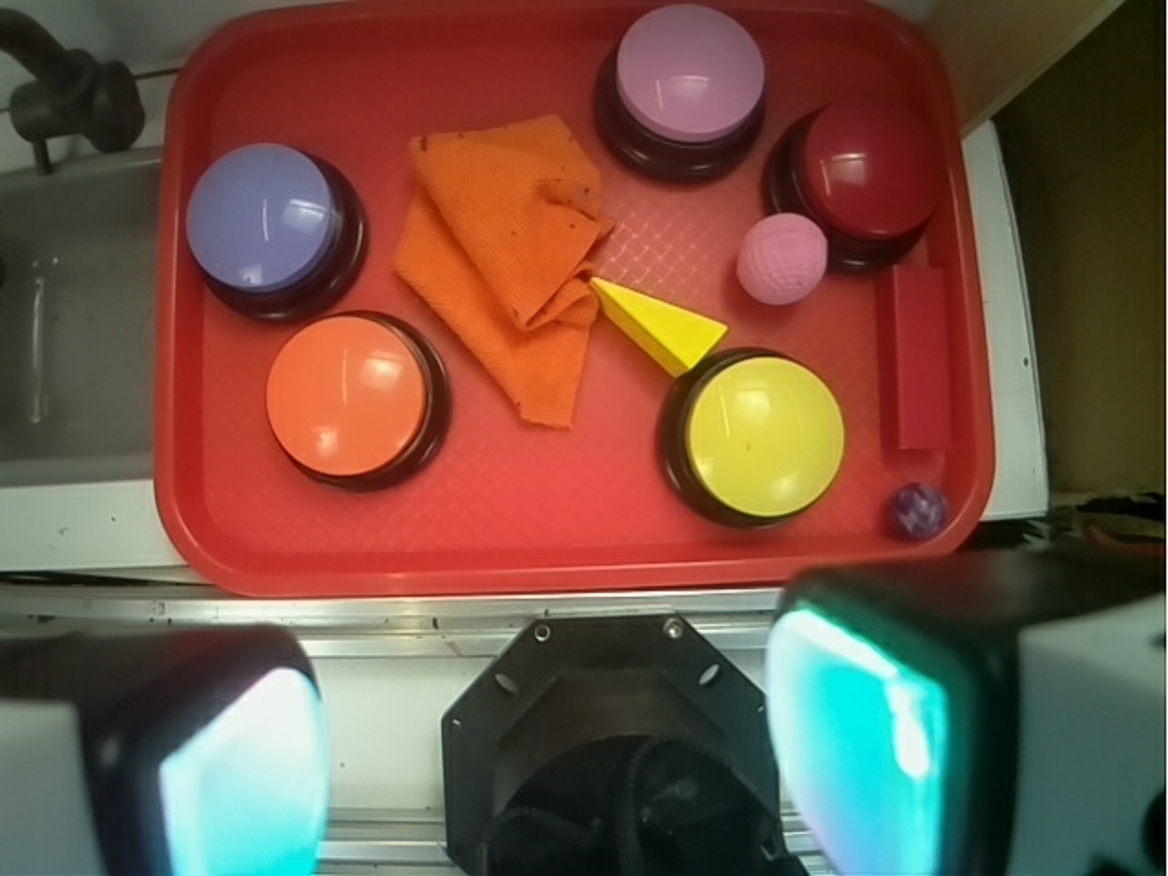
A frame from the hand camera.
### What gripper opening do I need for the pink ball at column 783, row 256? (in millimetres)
39 mm

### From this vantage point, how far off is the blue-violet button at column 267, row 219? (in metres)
0.268 m

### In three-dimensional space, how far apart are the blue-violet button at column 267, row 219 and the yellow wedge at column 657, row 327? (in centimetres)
18.5 cm

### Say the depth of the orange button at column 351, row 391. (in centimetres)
26.8 cm

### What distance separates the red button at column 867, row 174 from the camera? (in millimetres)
274 mm

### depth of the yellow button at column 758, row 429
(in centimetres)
27.1 cm

